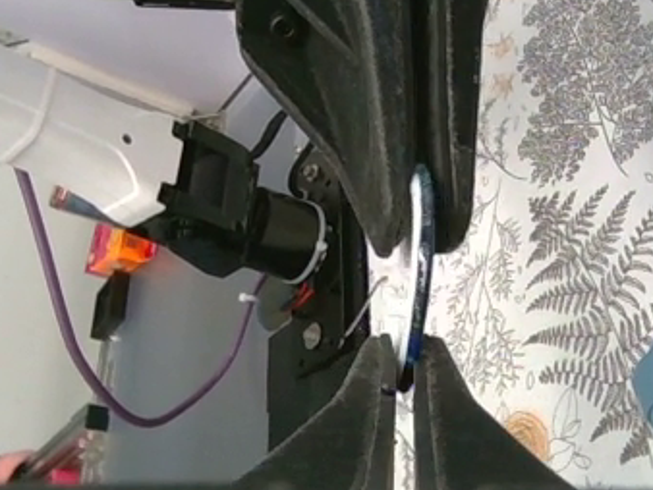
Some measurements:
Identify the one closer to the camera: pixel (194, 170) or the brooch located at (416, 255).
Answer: The brooch located at (416, 255).
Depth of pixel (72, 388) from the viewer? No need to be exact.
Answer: Approx. 2439 mm.
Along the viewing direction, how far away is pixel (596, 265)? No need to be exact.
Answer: Approx. 358 mm.
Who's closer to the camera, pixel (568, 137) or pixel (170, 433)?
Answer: Pixel (568, 137).
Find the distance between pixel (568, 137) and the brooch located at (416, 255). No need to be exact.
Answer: Approx. 300 mm.
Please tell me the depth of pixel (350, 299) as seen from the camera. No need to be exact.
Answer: Approx. 542 mm.
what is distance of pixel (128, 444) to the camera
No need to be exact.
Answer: Approx. 843 mm.
